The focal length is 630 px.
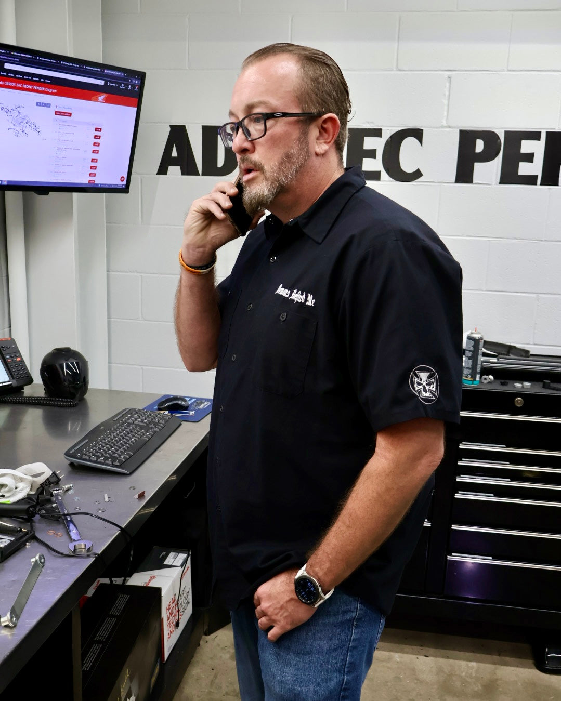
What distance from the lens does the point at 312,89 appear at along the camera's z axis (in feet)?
3.81

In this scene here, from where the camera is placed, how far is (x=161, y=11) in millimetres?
2645

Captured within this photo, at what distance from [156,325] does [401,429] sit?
2.09m

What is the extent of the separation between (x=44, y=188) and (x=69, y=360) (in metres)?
0.65

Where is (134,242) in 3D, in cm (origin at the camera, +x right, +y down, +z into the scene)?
(-66, -49, 286)

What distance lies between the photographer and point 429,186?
2613mm

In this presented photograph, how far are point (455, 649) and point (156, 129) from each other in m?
2.43

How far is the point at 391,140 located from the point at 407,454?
6.27 ft

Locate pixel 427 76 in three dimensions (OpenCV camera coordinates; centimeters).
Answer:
(59, -110, 253)

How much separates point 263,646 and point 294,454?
1.25 ft

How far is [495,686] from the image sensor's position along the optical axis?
219 centimetres

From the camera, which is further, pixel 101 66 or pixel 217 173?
pixel 217 173

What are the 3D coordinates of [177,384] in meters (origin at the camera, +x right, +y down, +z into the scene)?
(-0.48, 0.16, 2.98)

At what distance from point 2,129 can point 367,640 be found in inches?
73.1

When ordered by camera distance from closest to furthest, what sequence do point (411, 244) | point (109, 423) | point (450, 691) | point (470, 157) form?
point (411, 244) < point (109, 423) < point (450, 691) < point (470, 157)

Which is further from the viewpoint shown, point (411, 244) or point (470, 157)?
point (470, 157)

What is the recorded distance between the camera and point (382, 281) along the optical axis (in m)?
1.00

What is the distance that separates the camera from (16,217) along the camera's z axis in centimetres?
250

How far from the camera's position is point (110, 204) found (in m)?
2.84

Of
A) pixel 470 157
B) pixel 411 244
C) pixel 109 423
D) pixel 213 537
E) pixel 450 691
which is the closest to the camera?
pixel 411 244

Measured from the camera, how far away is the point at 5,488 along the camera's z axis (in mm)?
1400

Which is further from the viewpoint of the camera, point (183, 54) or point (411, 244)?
point (183, 54)

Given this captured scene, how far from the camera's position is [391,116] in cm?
259
